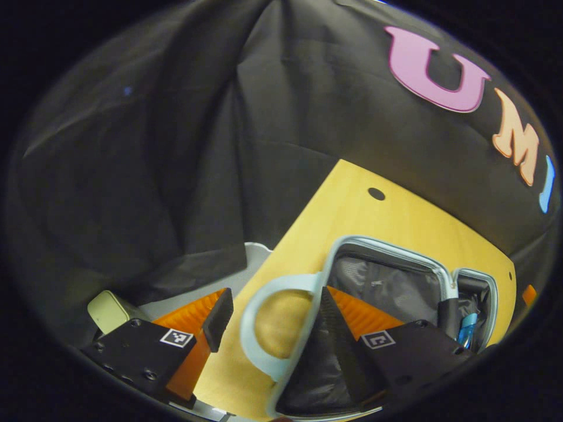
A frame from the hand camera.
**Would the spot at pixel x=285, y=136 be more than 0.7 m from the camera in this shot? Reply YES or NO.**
NO.

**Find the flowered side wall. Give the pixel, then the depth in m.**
The camera can't see the flowered side wall from here.

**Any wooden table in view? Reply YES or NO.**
YES.

